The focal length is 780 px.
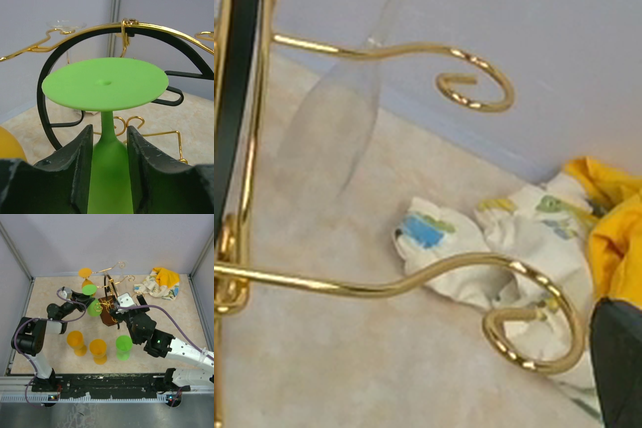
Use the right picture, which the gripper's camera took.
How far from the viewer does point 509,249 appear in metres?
0.624

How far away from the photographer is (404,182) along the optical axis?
0.681m

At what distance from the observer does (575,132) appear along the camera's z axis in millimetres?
745

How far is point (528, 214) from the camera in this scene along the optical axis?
0.658 m

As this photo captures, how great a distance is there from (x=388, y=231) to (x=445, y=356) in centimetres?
11.5

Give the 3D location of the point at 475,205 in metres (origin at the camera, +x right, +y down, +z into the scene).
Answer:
(0.040, -0.007, 0.663)

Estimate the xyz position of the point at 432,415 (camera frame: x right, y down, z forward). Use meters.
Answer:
(0.002, 0.143, 0.553)

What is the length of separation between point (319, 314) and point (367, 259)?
0.070 meters

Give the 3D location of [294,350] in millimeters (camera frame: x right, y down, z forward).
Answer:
(-93, 94, 532)

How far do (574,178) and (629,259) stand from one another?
16.5 centimetres

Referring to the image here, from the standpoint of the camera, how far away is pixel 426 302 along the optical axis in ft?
2.005

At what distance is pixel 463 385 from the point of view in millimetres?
580

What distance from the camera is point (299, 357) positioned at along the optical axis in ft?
1.743

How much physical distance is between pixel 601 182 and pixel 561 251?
150mm

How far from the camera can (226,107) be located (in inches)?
9.96

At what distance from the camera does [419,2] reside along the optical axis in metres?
0.681
